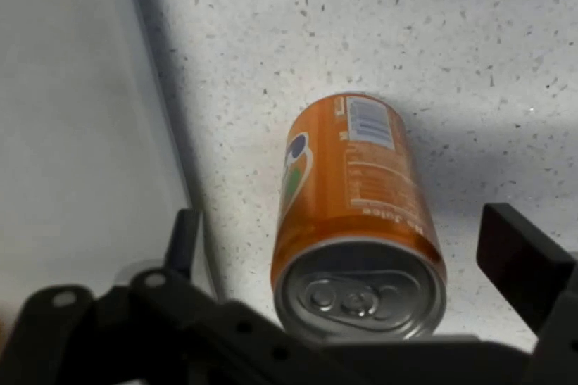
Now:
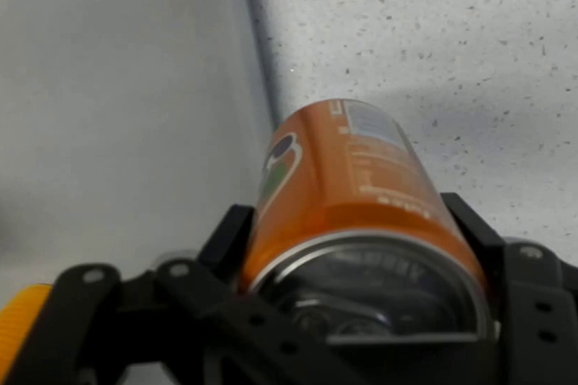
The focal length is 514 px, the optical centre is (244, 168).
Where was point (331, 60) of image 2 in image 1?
[246, 78]
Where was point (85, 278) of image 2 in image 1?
on the gripper
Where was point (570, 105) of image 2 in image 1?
[519, 143]
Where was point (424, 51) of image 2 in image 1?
[353, 74]
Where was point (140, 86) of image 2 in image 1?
[27, 96]
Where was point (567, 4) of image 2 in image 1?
[522, 30]
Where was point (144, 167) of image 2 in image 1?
[42, 181]
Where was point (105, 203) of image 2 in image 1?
[3, 216]
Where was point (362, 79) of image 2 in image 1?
[283, 101]
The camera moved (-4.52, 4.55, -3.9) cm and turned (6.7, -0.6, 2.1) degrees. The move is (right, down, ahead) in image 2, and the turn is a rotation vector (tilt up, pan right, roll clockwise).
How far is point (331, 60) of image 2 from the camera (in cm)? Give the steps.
In image 1: (246, 78)
Lens distortion: small
With the camera's turn undone = (246, 78) rotated by (-6.7, 0.6, -2.1) degrees = (249, 139)
Shift in x = 249 - 331 = -82 px
Pixels from centre = 249 - 244 = 5 px
Depth = (focal length · move right - pixels from centre · move ahead) / shift = (514 · (-4.52) - 5 · (-3.9)) / (-82) = (-2323.28 - (-19.5)) / (-82) = -2303.78 / (-82) = 28.1 cm
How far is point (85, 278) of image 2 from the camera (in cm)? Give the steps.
In image 1: it moves with the camera, so can't triangulate
Depth by eye ≈ 11.4 cm
